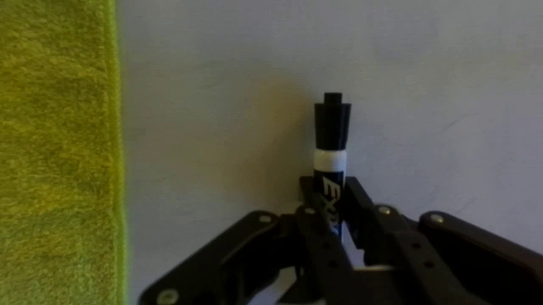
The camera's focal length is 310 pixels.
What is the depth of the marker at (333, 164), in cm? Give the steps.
True span ≈ 1.6 cm
Endpoints: (313, 163), (345, 165)
Span in the image = sqrt((345 - 313)^2 + (165 - 163)^2) = 32 px
Depth = focal length * true span / span in the image = 310 * 1.6 / 32 = 15.5 cm
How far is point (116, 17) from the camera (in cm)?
16.1
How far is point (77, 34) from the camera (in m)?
0.160
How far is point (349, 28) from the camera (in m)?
0.166
